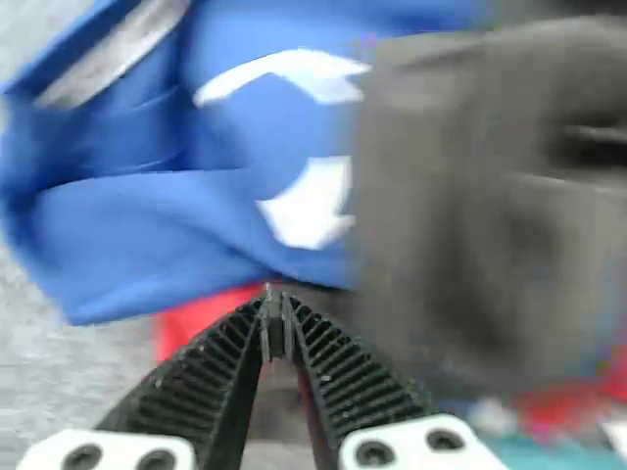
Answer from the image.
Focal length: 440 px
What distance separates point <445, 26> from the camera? about 19.0 cm
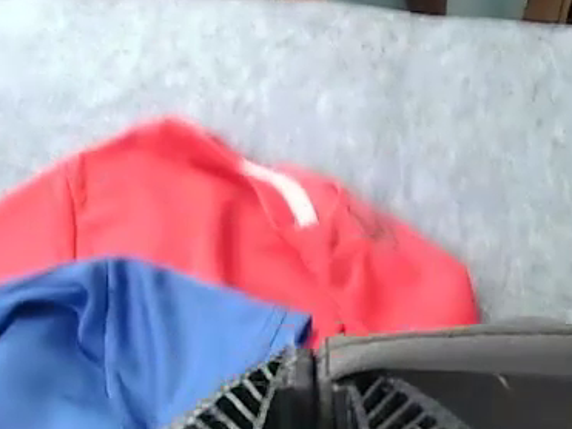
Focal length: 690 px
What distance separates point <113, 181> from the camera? about 37.2 cm
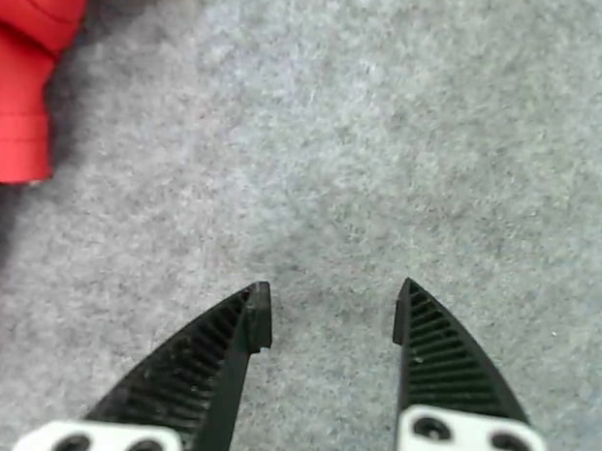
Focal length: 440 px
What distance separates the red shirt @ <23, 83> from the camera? about 11.9 cm
